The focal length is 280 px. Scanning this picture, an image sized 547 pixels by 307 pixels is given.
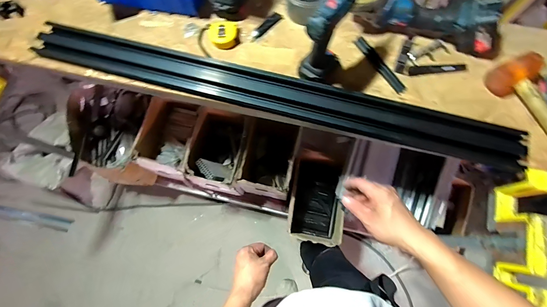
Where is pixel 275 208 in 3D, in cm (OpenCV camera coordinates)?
(1.1, 25.9, 131.1)

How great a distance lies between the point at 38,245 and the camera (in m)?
1.589

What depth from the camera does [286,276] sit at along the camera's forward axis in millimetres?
1404

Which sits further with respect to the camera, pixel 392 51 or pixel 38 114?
pixel 38 114

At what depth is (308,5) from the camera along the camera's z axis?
0.677 m

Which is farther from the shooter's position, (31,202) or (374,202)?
(31,202)

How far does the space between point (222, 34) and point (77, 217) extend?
149.1cm

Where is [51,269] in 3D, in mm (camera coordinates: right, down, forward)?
(-1263, 661, 1584)

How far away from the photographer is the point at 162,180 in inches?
54.20

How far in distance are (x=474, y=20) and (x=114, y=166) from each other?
1.289 metres

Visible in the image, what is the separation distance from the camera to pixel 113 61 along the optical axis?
70.7 centimetres

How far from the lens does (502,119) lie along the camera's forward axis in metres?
0.630

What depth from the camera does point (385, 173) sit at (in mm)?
1007

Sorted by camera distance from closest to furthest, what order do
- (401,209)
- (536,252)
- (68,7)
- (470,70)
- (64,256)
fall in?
(401,209), (536,252), (470,70), (68,7), (64,256)

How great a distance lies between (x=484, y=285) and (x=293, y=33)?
0.646m

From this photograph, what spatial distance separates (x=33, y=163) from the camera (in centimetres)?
139.8

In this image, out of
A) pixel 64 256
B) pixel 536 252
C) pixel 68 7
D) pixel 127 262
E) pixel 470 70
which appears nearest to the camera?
pixel 536 252

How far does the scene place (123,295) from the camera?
1405 mm

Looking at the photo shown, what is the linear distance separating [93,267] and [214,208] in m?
0.679

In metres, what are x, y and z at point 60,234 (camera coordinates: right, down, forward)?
(-1.219, 0.466, 1.594)

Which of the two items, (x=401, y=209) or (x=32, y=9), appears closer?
(x=401, y=209)

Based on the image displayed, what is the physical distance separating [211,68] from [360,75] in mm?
365

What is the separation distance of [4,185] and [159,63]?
156.4 centimetres
